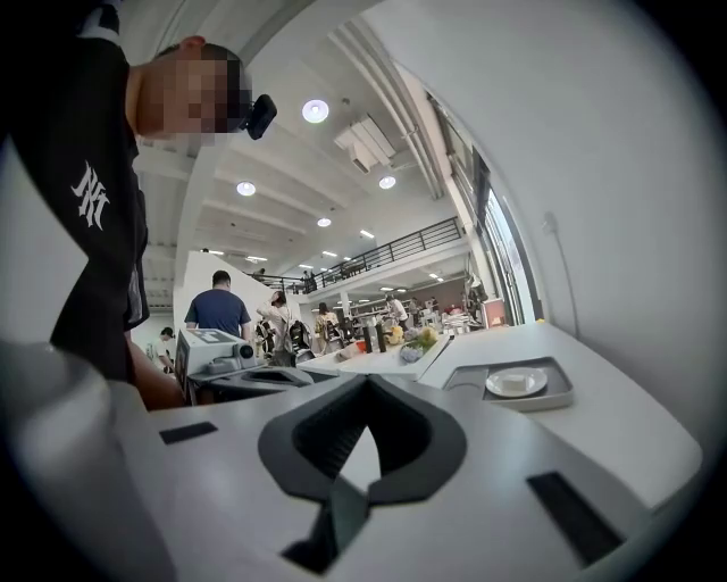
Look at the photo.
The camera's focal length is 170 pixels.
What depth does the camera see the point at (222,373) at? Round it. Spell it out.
Fourteen centimetres.
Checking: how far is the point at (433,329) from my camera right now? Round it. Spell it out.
One hundred eight centimetres.
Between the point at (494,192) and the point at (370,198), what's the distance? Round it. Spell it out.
Four hundred forty-four centimetres.
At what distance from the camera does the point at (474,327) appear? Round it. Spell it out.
Three hundred sixty centimetres.
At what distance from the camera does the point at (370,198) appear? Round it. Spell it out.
Five hundred forty-three centimetres.
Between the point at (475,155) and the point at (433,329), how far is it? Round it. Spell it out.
Two hundred thirty centimetres.
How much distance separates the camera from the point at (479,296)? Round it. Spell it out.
Three hundred fifty-nine centimetres.
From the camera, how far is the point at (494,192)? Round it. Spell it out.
One hundred seventy-three centimetres.
